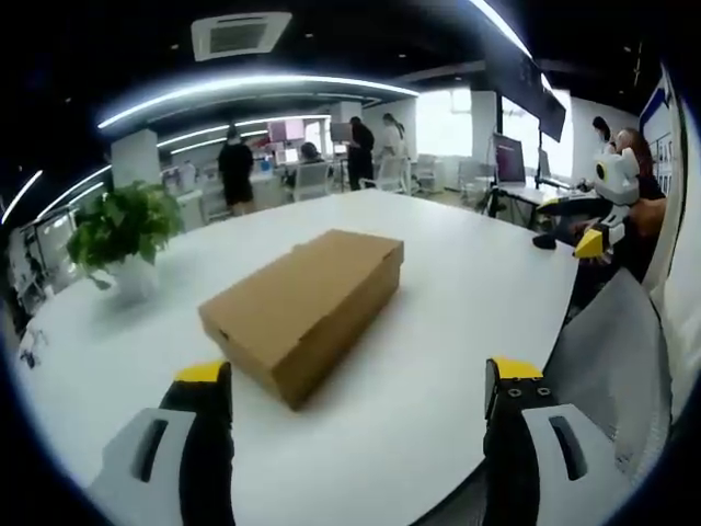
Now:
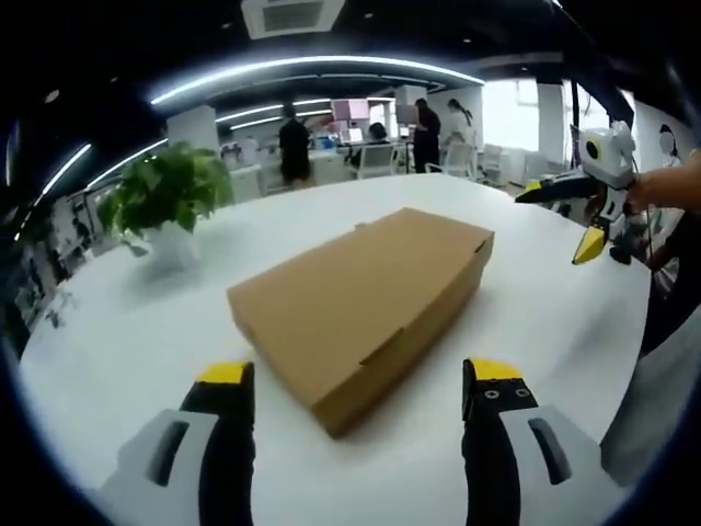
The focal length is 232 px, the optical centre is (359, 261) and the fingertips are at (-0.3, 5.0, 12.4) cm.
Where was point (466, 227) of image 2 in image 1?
[380, 240]
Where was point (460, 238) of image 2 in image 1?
[373, 249]
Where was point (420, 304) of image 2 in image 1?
[338, 298]
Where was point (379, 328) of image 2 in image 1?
[311, 316]
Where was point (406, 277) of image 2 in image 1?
[330, 282]
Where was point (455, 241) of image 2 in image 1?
[369, 252]
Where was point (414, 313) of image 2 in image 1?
[335, 305]
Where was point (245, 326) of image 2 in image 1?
[217, 331]
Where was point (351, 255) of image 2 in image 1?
[289, 272]
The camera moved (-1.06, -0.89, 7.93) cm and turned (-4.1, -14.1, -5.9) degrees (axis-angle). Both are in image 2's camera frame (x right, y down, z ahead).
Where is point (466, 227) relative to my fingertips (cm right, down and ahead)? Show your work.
Same point in image 1: (380, 240)
Lens distortion: too large to triangulate
Depth ~ 29.5 cm
Right of the camera ~ 14.8 cm
Down from the camera ~ -4.7 cm
Offset = (right, down, depth) - fingertips = (14.8, -4.7, 29.5) - (-0.3, 5.0, 12.4) = (15.1, -9.7, 17.1) cm
Between the fingers? no
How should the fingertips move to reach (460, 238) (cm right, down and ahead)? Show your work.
Same point in image 1: (373, 249)
Lens distortion: too large to triangulate
Depth ~ 26.6 cm
Right of the camera ~ 12.5 cm
Down from the camera ~ -2.8 cm
Offset = (right, down, depth) - fingertips = (12.5, -2.8, 26.6) - (-0.3, 5.0, 12.4) = (12.8, -7.8, 14.2) cm
Between the fingers? no
